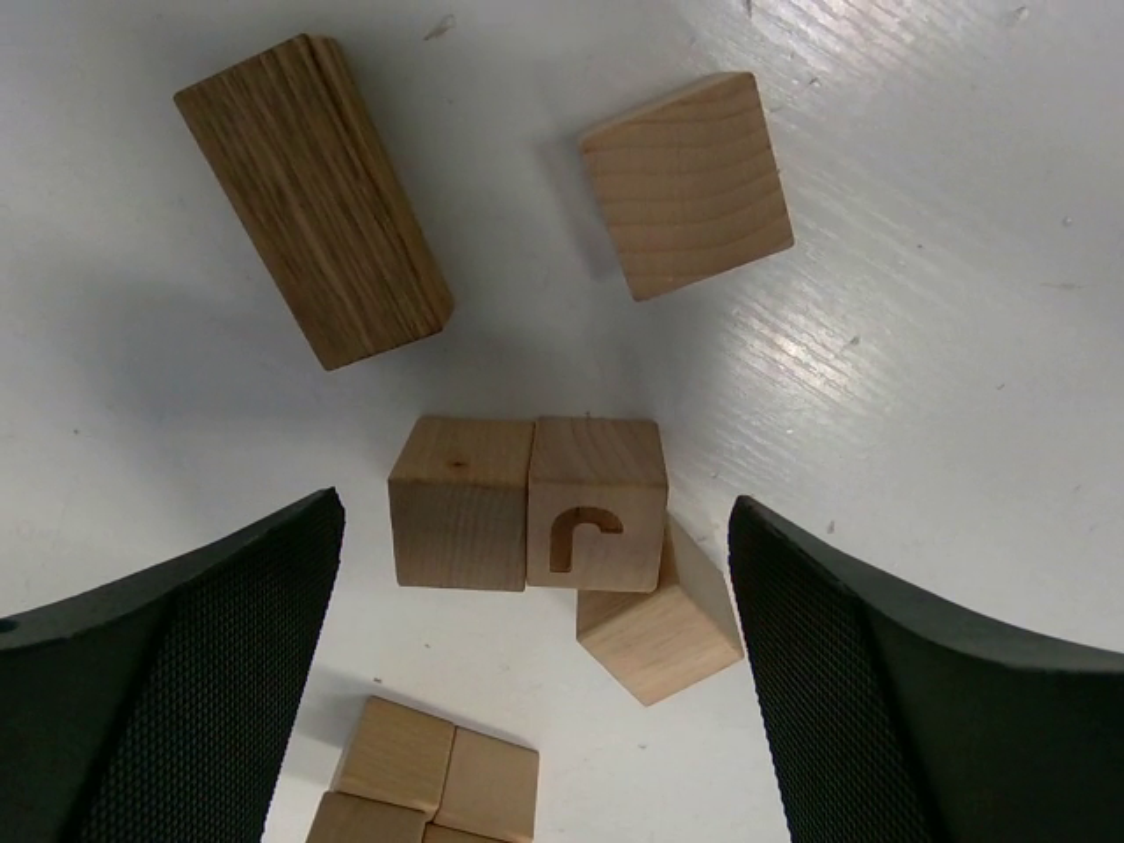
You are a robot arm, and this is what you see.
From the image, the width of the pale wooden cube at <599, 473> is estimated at 0.029 metres.
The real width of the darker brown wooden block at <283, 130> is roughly 0.031 metres.
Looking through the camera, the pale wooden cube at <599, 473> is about 0.148 metres away.
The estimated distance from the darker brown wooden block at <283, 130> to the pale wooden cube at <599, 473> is 0.091 metres.
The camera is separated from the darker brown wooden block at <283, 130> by 0.127 metres.
